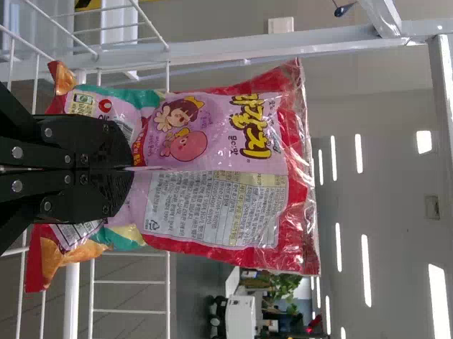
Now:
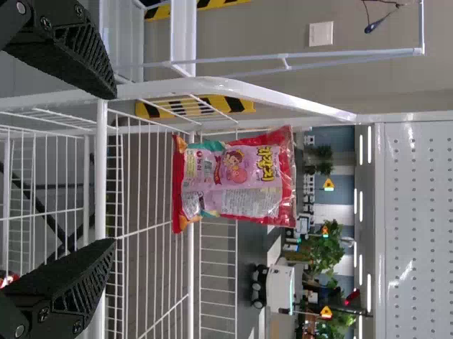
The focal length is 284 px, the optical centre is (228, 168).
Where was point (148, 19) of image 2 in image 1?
[79, 9]
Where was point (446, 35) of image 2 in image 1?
hidden
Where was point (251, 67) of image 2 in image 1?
[203, 65]
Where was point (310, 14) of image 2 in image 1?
[268, 9]
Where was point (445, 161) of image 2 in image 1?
out of view
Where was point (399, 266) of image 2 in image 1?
out of view
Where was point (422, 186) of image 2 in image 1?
out of view
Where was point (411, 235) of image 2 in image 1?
out of view
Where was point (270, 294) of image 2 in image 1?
[230, 329]
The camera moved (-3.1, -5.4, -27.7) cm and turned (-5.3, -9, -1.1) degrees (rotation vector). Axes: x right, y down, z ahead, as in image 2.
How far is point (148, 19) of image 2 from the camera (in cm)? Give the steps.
Match in image 1: (79, 9)
Lens distortion: small
With the camera's turn undone = (79, 9) rotated by (5.3, 9, 1.1) degrees = (129, -18)
Disparity in y = -18 - 19 = -37 px
Pixels from centre = -18 - 168 = -186 px
Depth = (focal length · move down - pixels from centre · move ahead) / disparity = (284 · (-5.4) - (-186) · (-27.7)) / (-37) = (-1533.6 - 5152.2) / (-37) = -6685.8 / (-37) = 180.7 cm
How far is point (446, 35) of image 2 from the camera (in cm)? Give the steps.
Match in image 1: hidden, so can't triangulate
Depth by eye ≈ 128.1 cm
